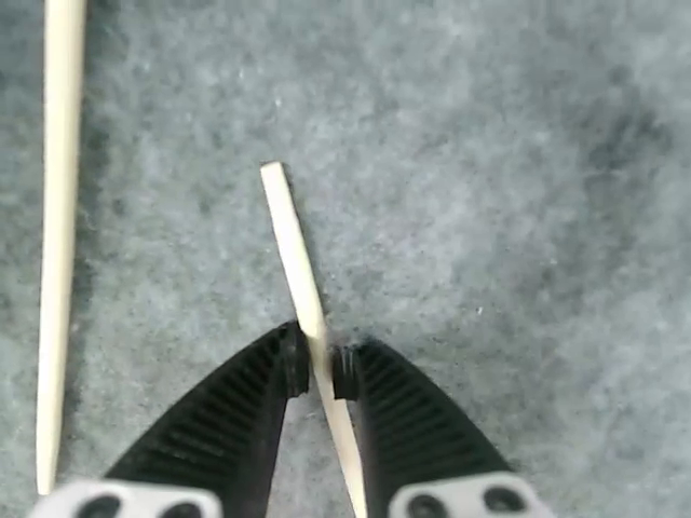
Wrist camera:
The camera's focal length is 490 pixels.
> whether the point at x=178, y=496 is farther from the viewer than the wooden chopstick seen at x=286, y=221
No
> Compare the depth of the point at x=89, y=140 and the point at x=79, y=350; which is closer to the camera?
The point at x=89, y=140
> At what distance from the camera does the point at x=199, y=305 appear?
Around 5.4 inches
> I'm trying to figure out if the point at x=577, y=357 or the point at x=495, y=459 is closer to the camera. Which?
The point at x=495, y=459
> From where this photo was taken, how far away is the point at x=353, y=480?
Around 6.2 inches
